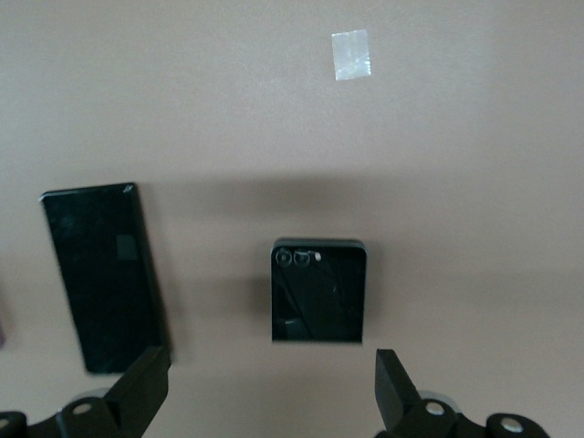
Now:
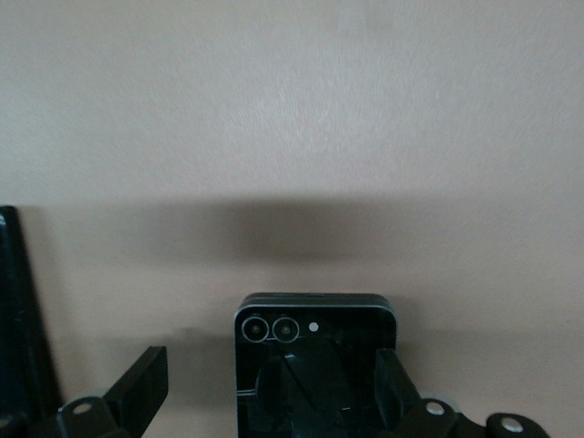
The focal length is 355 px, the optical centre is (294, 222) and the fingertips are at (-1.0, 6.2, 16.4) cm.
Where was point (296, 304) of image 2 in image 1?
[307, 244]
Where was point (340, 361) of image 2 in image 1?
[335, 276]
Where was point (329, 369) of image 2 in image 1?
[329, 280]
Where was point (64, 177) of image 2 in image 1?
[165, 165]
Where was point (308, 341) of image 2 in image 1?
[315, 266]
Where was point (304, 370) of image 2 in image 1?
[313, 281]
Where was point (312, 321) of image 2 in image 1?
[317, 254]
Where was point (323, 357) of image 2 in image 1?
[325, 273]
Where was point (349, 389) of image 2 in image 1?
[338, 294]
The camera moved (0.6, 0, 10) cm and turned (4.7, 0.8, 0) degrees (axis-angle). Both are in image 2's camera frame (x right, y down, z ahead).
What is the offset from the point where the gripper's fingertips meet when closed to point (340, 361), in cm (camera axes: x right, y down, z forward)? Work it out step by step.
In image 1: (335, 276)
Lens distortion: small
Corrected for the turn = (335, 276) rotated by (-4.7, -0.8, 0) degrees = (331, 306)
Parallax in y = 306 − 361 = -55 px
Pixels from centre = 306 − 222 = 84 px
Depth = (focal length × move down − pixels from centre × move ahead) ÷ parallax = (355 × 0 − 84 × 10) ÷ (-55) = (0 − 840) ÷ (-55) = -840 ÷ (-55) = 15.3 cm
Right of the camera = (x − centre x) × depth ÷ focal length = (340 − 294) × 15.3 ÷ 355 = 2.0 cm
Down from the camera = (y − centre y) × depth ÷ focal length = (361 − 222) × 15.3 ÷ 355 = 6.0 cm
From the fingertips = (right, down, depth) − fingertips = (2.0, 6.0, 15.3) − (-1.0, 6.2, 16.4) = (3.0, -0.2, -1.1) cm
If I closed now, would that point be between the fingertips? maybe
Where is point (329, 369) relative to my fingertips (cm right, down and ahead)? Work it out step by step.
In image 1: (329, 280)
Lens distortion: small
Corrected for the turn = (329, 280) rotated by (-4.7, -0.8, 0) degrees = (325, 310)
Parallax in y = 310 − 369 = -59 px
Pixels from centre = 310 − 222 = 88 px
Depth = (focal length × move down − pixels from centre × move ahead) ÷ parallax = (355 × 0 − 88 × 10) ÷ (-59) = (0 − 880) ÷ (-59) = -880 ÷ (-59) = 14.9 cm
Right of the camera = (x − centre x) × depth ÷ focal length = (329 − 294) × 14.9 ÷ 355 = 1.5 cm
Down from the camera = (y − centre y) × depth ÷ focal length = (369 − 222) × 14.9 ÷ 355 = 6.2 cm
From the fingertips = (right, down, depth) − fingertips = (1.5, 6.2, 14.9) − (-1.0, 6.2, 16.4) = (2.5, 0.0, -1.5) cm
If I closed now, would that point be between the fingertips? maybe
